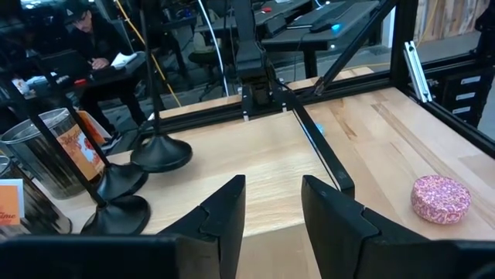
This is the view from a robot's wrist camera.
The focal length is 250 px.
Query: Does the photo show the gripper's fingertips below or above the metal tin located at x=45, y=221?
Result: above
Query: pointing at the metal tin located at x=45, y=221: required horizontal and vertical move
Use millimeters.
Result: left 203; down 94
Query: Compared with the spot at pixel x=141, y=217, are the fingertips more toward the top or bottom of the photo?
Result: top
